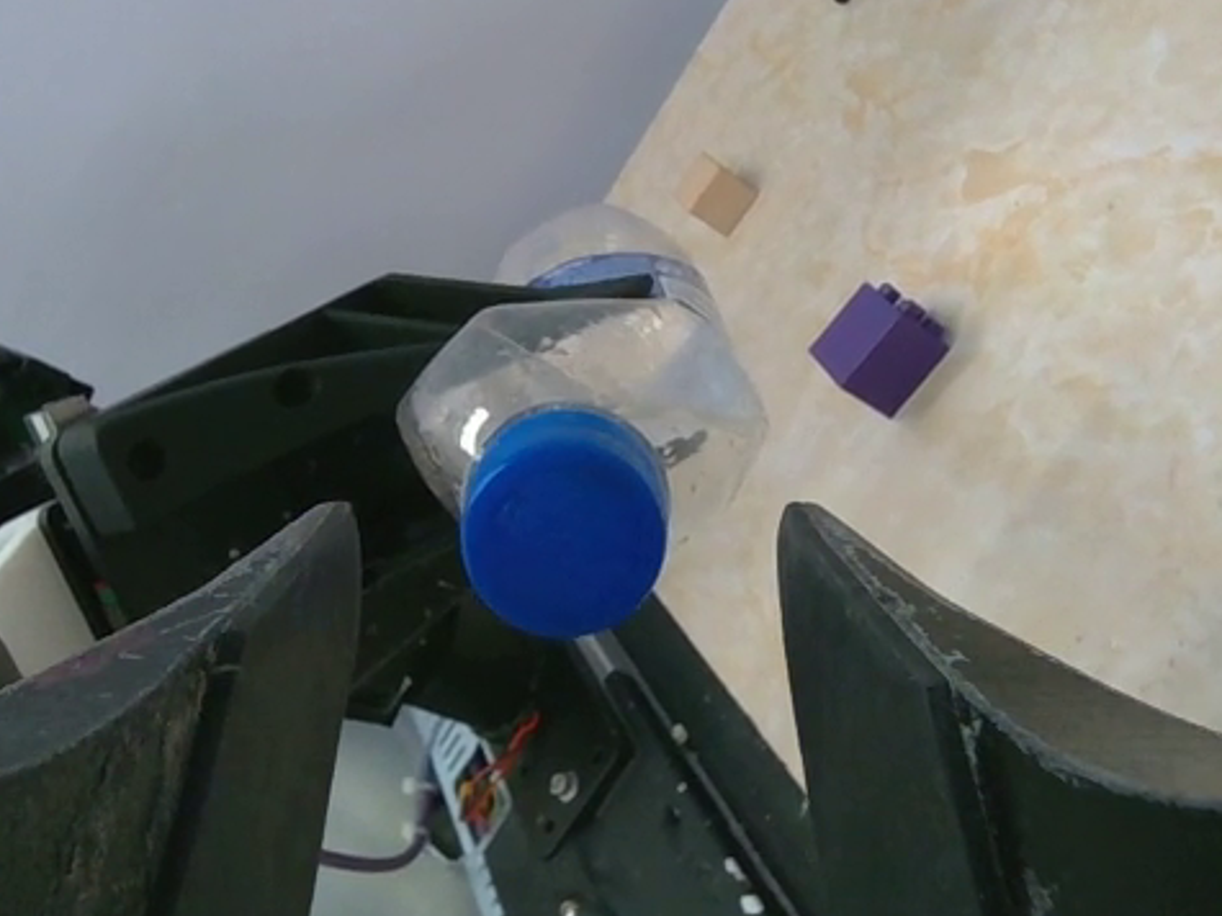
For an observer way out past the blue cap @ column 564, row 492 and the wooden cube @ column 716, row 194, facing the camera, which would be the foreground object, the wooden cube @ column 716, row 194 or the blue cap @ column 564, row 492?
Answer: The wooden cube
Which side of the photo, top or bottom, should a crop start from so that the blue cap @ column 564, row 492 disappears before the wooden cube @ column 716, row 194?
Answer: Bottom
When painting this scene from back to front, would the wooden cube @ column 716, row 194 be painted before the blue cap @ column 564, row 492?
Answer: Yes
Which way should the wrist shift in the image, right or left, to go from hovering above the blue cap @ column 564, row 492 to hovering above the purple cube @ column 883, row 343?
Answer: Right
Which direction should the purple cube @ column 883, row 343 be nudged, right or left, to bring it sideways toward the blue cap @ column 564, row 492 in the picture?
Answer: Left
